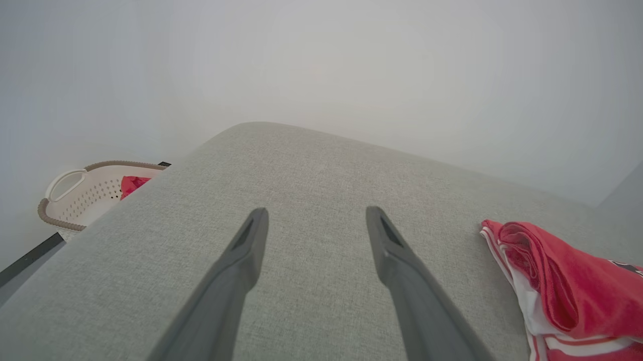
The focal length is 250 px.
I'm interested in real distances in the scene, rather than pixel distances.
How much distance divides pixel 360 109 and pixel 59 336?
56.5cm

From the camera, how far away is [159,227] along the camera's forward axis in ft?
0.799

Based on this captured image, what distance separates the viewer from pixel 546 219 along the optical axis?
30.8cm

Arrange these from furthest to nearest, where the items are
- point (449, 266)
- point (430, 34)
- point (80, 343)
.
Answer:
1. point (430, 34)
2. point (449, 266)
3. point (80, 343)

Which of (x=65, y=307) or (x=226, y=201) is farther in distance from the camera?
(x=226, y=201)

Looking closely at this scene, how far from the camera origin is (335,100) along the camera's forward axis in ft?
1.878

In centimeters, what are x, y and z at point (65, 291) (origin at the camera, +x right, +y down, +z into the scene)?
(-20.3, 9.5, 18.3)

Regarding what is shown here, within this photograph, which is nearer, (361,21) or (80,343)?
(80,343)

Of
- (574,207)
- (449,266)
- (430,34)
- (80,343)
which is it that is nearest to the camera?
(80,343)

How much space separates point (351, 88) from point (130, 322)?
52.7cm

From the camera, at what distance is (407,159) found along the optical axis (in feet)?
1.326

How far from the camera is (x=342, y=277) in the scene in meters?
0.222

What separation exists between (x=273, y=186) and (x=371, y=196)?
0.125 metres

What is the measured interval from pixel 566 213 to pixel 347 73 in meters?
0.449

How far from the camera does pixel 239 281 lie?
7.3cm

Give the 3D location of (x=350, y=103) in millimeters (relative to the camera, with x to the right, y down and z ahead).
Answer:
(73, -161, 569)

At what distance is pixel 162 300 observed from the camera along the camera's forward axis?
0.192m

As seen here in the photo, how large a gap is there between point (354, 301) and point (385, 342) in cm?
3.8

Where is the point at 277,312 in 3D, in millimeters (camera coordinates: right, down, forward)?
(-34, 113, 196)

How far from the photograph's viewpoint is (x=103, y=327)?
170 millimetres

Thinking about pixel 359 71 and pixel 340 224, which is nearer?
pixel 340 224

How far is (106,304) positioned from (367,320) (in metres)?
0.207

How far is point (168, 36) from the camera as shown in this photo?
1.880 ft
